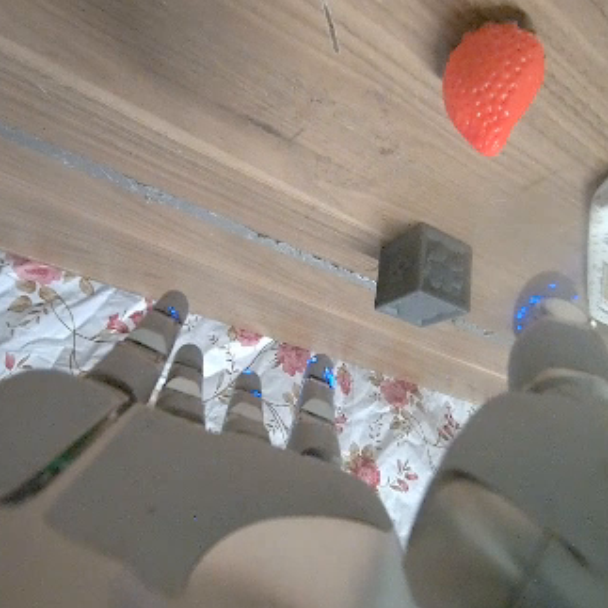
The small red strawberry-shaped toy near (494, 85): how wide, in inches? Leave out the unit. 1.5
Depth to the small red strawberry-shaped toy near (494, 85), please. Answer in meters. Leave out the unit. 0.168
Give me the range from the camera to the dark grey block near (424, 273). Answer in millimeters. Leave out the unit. 311
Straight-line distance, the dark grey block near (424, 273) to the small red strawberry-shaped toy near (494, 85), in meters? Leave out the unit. 0.151
